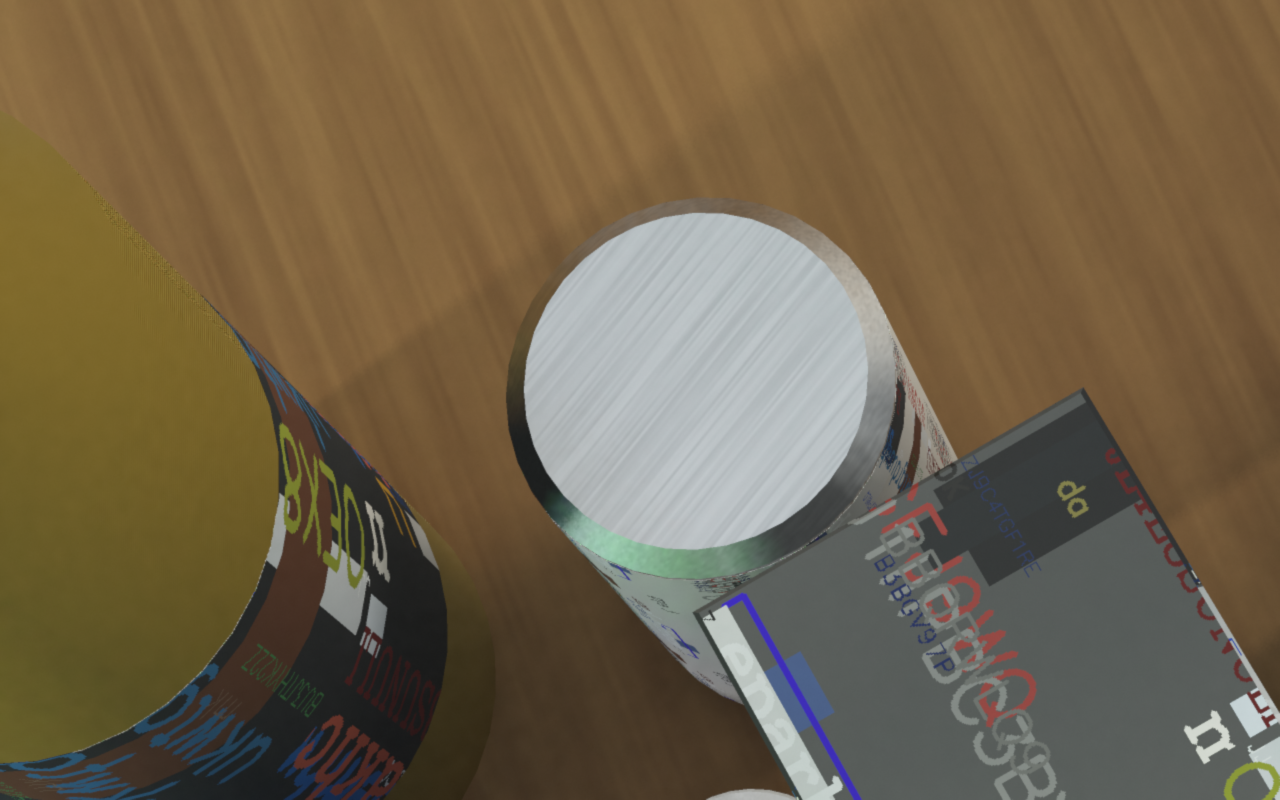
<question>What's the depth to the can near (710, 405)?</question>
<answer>Around 0.738m.</answer>
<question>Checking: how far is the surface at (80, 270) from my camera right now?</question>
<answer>Roughly 0.637m.</answer>
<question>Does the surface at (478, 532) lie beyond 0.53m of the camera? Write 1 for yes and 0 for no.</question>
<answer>1</answer>
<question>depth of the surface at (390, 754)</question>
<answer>It's roughly 0.805m from the lens.</answer>
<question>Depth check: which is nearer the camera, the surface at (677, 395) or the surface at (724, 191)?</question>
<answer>The surface at (677, 395), I think.</answer>
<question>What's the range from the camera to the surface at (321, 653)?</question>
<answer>Somewhere near 0.750m.</answer>
